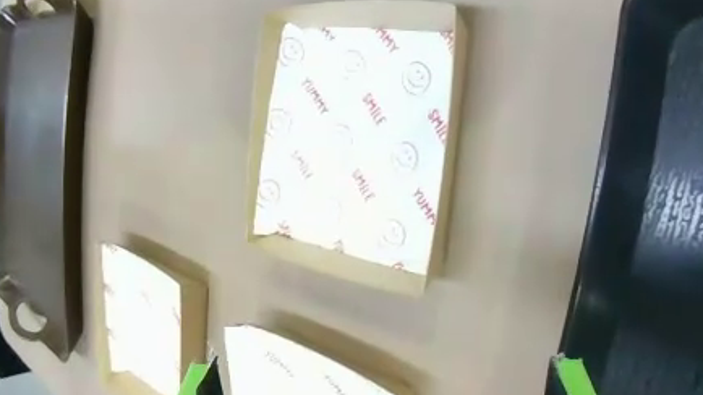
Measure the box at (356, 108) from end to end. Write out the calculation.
Actual span ≈ 15.4 cm
Opposite edges: (339, 275), (367, 1)
Span in the image = √((367 - 339)² + (275 - 1)²) = 275 px
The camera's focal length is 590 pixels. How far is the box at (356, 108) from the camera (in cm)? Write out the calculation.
Distance = focal length · actual span / span in the image = 590 · 15.4 / 275 = 33.0 cm
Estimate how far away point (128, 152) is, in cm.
48.5
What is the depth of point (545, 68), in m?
0.269
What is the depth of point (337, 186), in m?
0.349
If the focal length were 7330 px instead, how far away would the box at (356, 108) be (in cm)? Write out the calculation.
Distance = focal length · actual span / span in the image = 7330 · 15.4 / 275 = 410.5 cm
